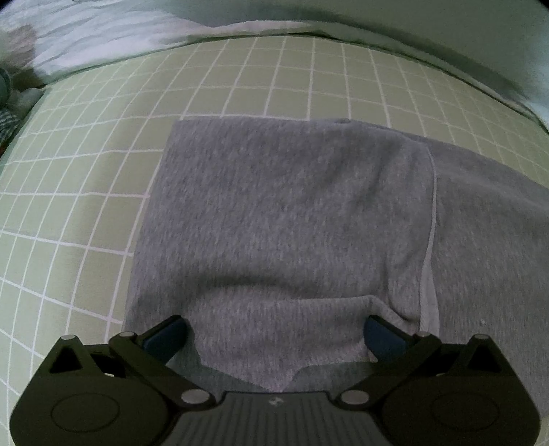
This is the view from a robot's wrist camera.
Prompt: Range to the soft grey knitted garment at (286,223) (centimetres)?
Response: 15.7 cm

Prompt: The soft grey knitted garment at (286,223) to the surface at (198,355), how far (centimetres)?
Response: 9.0 cm

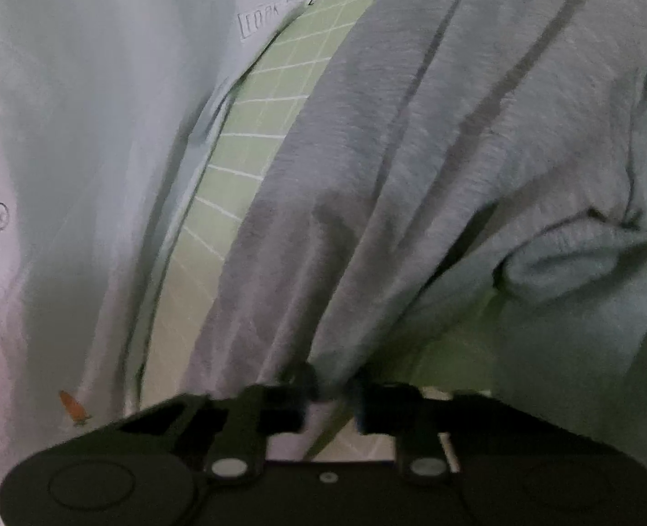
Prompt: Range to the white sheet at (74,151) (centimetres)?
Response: 29.4 cm

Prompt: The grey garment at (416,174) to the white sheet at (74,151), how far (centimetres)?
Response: 37.1 cm

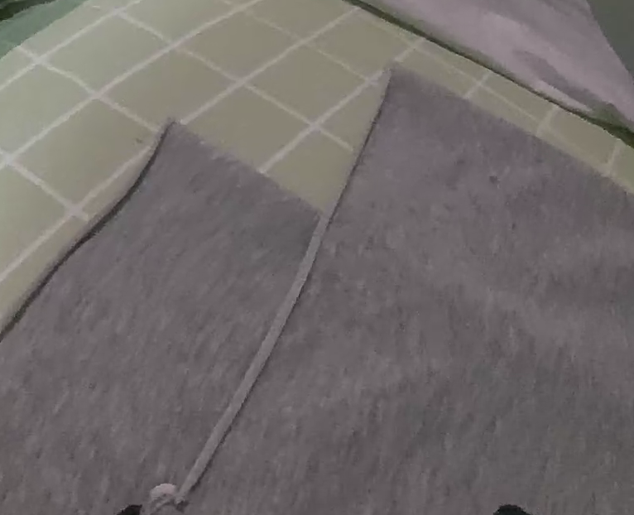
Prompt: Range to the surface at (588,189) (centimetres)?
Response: 22.2 cm

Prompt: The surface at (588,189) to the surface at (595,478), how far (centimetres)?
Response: 11.8 cm

